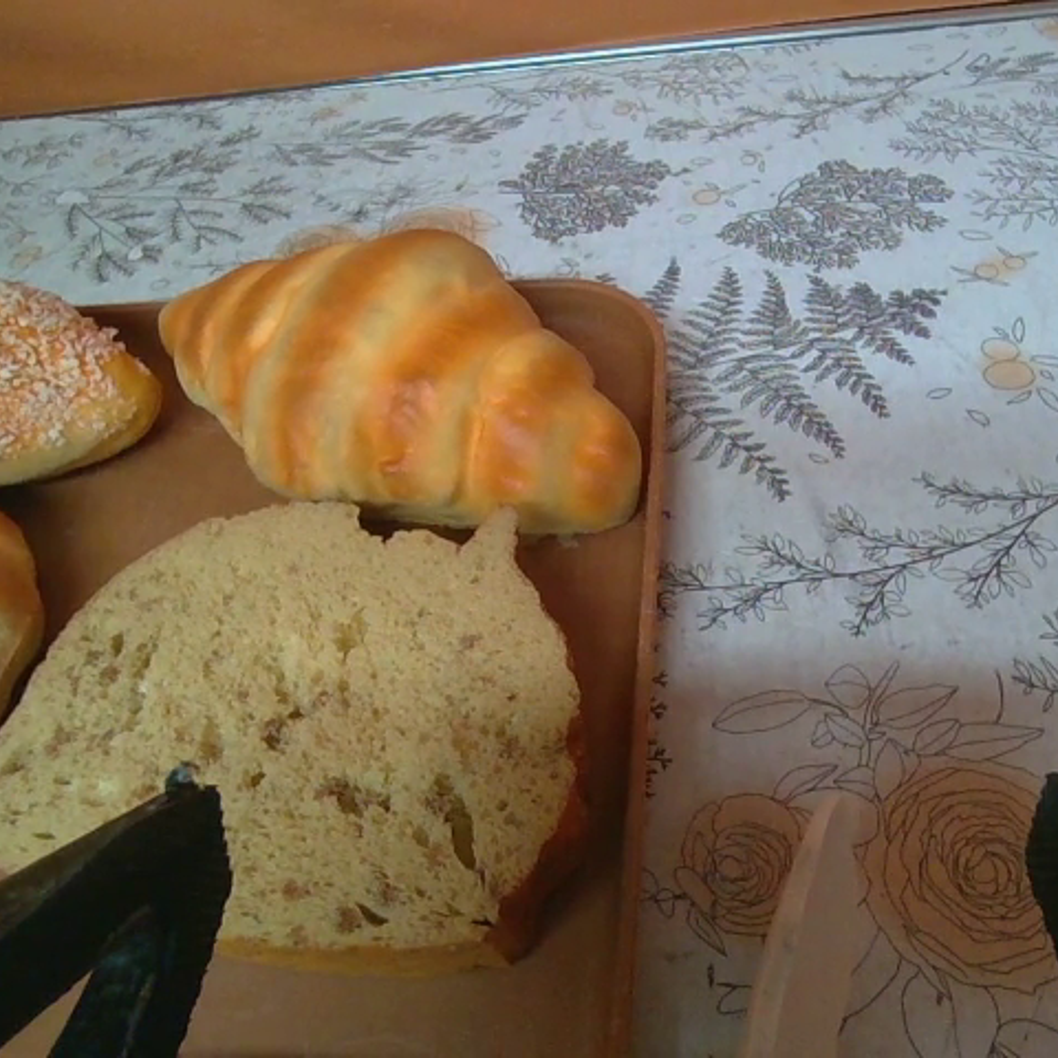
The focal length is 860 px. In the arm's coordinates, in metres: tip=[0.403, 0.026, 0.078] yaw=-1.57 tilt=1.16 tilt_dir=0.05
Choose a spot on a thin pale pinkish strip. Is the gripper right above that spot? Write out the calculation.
Thin pale pinkish strip: at (799, 937)
Where the gripper would land: (674, 970)
Gap right in the image: about 0.022 m
Gap up in the image: about 0.004 m
Image right, in the arm's axes = (cos(yaw), sin(yaw)) = (cos(-1.57), sin(-1.57)) = (0.001, -1.000)
Image up, in the arm's axes = (-sin(yaw), cos(yaw)) = (1.000, 0.001)
Move = gap right * image right + gap up * image up = 0.022 * (0.001, -1.000) + 0.004 * (1.000, 0.001) = (0.004, -0.022) m
Target = tip + move = (0.403, 0.026) + (0.004, -0.022) = (0.407, 0.004) m
Distance to move = sqrt(0.004^2 + (-0.022)^2) = 0.022 m
Lined up (within 0.02 m)? 0.022 >= 0.02, so no
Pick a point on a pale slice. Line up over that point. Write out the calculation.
Pale slice: at (303, 706)
Where the gripper would land: (674, 970)
Gap right in the image: about -0.066 m
Gap up in the image: about 0.041 m
Image right, in the arm's axes = (cos(yaw), sin(yaw)) = (cos(-1.57), sin(-1.57)) = (0.001, -1.000)
Image up, in the arm's axes = (-sin(yaw), cos(yaw)) = (1.000, 0.001)
Move = gap right * image right + gap up * image up = -0.066 * (0.001, -1.000) + 0.041 * (1.000, 0.001) = (0.041, 0.066) m
Target = tip + move = (0.403, 0.026) + (0.041, 0.066) = (0.444, 0.092) m
Distance to move = sqrt(0.041^2 + 0.066^2) = 0.078 m
Lined up to begin with (within 0.02 m)? 0.078 >= 0.02, so no
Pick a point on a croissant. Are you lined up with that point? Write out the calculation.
Croissant: at (402, 375)
Where the gripper would land: (674, 970)
Gap right in the image: about -0.051 m
Gap up in the image: about 0.109 m
Image right, in the arm's axes = (cos(yaw), sin(yaw)) = (cos(-1.57), sin(-1.57)) = (0.001, -1.000)
Image up, in the arm's axes = (-sin(yaw), cos(yaw)) = (1.000, 0.001)
Move = gap right * image right + gap up * image up = -0.051 * (0.001, -1.000) + 0.109 * (1.000, 0.001) = (0.109, 0.051) m
Target = tip + move = (0.403, 0.026) + (0.109, 0.051) = (0.512, 0.077) m
Distance to move = sqrt(0.109^2 + 0.051^2) = 0.120 m
Lined up (within 0.02 m)? 0.120 >= 0.02, so no
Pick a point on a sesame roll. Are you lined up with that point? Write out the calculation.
Sesame roll: at (5, 380)
Where the gripper would land: (674, 970)
Gap right in the image: about -0.157 m
Gap up in the image: about 0.128 m
Image right, in the arm's axes = (cos(yaw), sin(yaw)) = (cos(-1.57), sin(-1.57)) = (0.001, -1.000)
Image up, in the arm's axes = (-sin(yaw), cos(yaw)) = (1.000, 0.001)
Move = gap right * image right + gap up * image up = -0.157 * (0.001, -1.000) + 0.128 * (1.000, 0.001) = (0.128, 0.157) m
Target = tip + move = (0.403, 0.026) + (0.128, 0.157) = (0.531, 0.183) m
Distance to move = sqrt(0.128^2 + 0.157^2) = 0.203 m
Lined up (within 0.02 m)? 0.203 >= 0.02, so no
